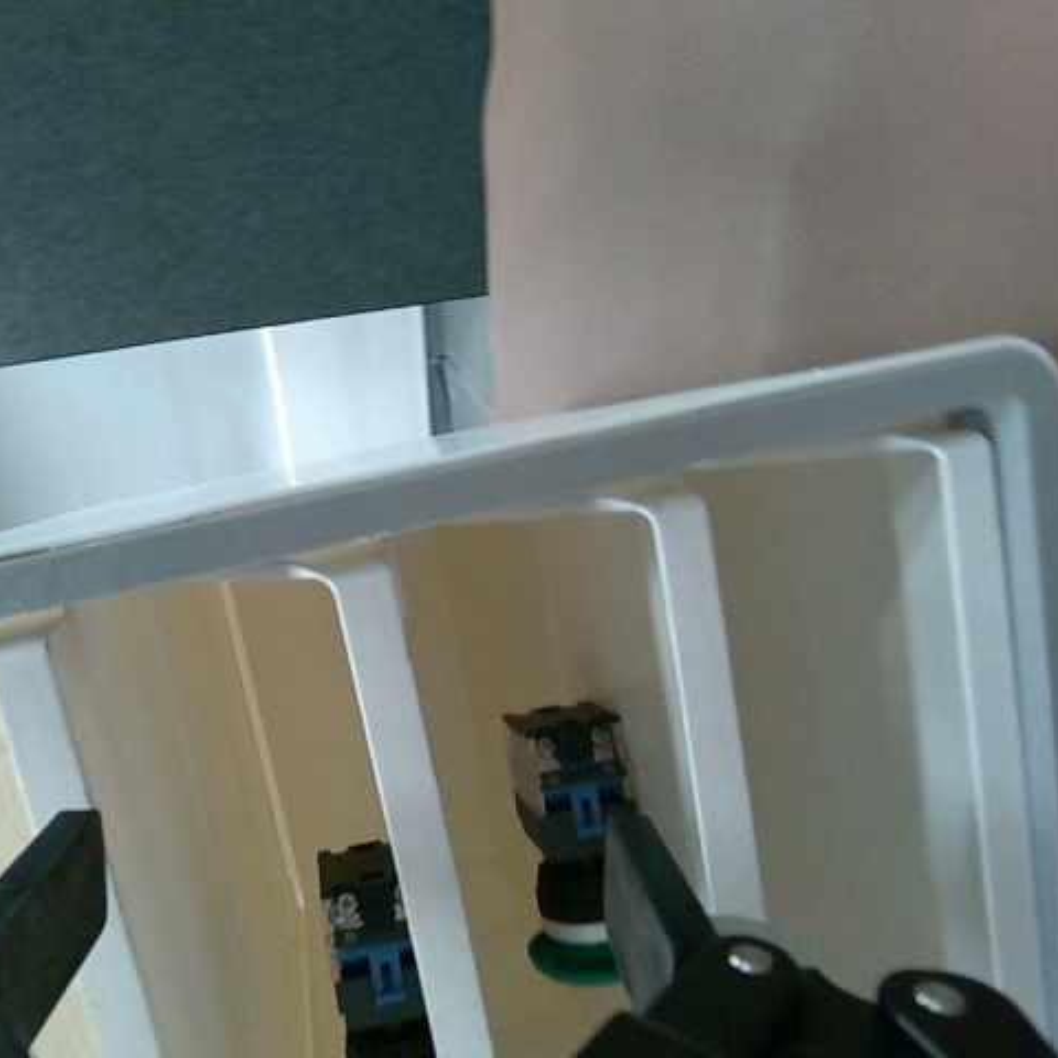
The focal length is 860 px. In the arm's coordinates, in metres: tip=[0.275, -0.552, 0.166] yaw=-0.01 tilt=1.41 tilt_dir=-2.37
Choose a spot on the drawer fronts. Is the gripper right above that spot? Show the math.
Drawer fronts: pixel (382, 730)
Spot straight below the gripper: (1051, 692)
Offset right in the image ≈ -0.020 m
Offset up in the image ≈ 0.011 m (as if seen from straight overhead; perspective puts the point's pixel below the landing spot)
Image right, in the arm's axes = (cos(yaw), sin(yaw)) = (cos(-0.01), sin(-0.01)) = (1.000, -0.010)
Image up, in the arm's axes = (-sin(yaw), cos(yaw)) = (0.010, 1.000)
Move = offset right * image right + offset up * image up = -0.020 * (1.000, -0.010) + 0.011 * (0.010, 1.000) = (-0.020, 0.011) m
New position = tip + move = (0.275, -0.552) + (-0.020, 0.011) = (0.255, -0.541) m
Distance to move = sqrt((-0.020)^2 + 0.011^2) = 0.023 m
Lined up (within 0.02 m)? 0.023 >= 0.02, so no
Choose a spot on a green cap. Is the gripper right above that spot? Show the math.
Green cap: pixel (576, 955)
Spot straight below the gripper: (1051, 692)
Offset right in the image ≈ 0.001 m
Offset up in the image ≈ -0.110 m
Image right, in the arm's axes = (cos(yaw), sin(yaw)) = (cos(-0.01), sin(-0.01)) = (1.000, -0.010)
Image up, in the arm's axes = (-sin(yaw), cos(yaw)) = (0.010, 1.000)
Move = offset right * image right + offset up * image up = 0.001 * (1.000, -0.010) + (-0.110) * (0.010, 1.000) = (0.000, -0.110) m
New position = tip + move = (0.275, -0.552) + (0.000, -0.110) = (0.275, -0.662) m
Distance to move = sqrt(0.000^2 + (-0.110)^2) = 0.110 m
Lined up (within 0.02 m)? 0.110 >= 0.02, so no
